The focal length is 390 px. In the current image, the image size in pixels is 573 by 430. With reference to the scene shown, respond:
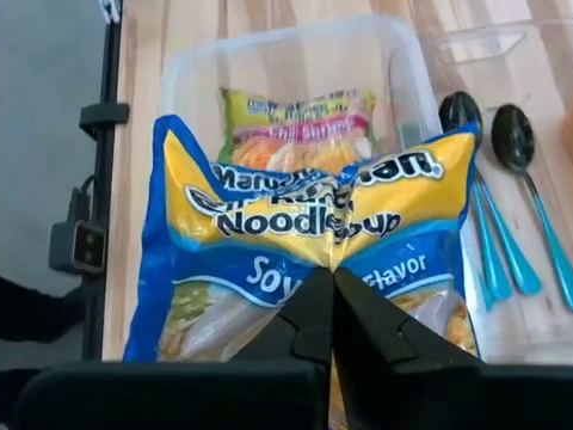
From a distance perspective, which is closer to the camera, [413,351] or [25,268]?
[413,351]

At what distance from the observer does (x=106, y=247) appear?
420 millimetres

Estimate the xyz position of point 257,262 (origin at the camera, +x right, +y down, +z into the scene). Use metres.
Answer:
(-0.009, 0.014, 0.118)

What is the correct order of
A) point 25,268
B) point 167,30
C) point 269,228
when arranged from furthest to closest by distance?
point 25,268, point 167,30, point 269,228

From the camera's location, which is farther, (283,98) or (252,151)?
(283,98)

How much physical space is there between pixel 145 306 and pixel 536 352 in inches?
13.62

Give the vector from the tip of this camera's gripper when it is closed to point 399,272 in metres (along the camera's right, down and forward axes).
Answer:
(0.021, -0.001, 0.009)

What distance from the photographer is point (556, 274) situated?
1.135 feet

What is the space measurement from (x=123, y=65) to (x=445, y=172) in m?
0.484

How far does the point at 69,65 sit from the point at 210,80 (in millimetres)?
1636

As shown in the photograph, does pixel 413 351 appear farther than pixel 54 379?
Yes

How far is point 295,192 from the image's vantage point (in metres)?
0.126

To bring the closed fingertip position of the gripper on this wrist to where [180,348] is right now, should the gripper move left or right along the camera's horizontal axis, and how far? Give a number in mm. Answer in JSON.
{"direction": "left", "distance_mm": 45}

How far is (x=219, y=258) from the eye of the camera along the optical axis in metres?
0.121

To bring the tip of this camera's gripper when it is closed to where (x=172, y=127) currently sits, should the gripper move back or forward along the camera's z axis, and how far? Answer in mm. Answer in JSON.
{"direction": "forward", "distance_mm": 25}

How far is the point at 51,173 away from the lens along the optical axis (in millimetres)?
1466

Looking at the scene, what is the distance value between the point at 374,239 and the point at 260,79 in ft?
0.789

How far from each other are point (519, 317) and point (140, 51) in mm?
521

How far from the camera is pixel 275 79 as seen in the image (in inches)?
12.64

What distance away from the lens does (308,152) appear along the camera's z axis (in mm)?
297

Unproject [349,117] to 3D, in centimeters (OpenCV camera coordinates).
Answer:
(4.9, -7.6, 30.0)

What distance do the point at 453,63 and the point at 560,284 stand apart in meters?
0.257

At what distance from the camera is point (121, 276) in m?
0.409

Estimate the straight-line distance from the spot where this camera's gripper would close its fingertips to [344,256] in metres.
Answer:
0.010

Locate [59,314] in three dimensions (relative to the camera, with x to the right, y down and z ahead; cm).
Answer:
(-69.7, 30.6, 119.4)

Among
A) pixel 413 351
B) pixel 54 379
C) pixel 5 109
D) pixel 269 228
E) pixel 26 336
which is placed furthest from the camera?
pixel 5 109

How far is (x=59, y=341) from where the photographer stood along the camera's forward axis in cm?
122.3
